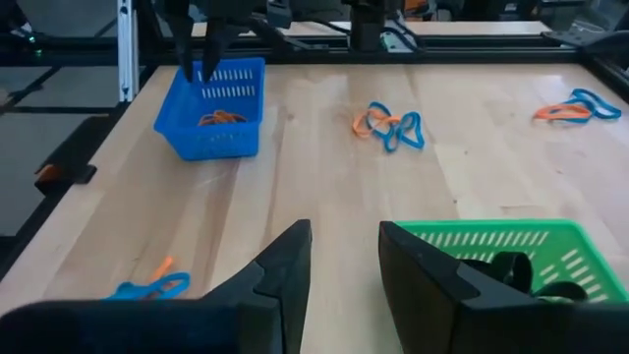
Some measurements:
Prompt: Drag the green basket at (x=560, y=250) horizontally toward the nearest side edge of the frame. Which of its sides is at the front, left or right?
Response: Right

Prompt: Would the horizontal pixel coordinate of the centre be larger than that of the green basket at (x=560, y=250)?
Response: No

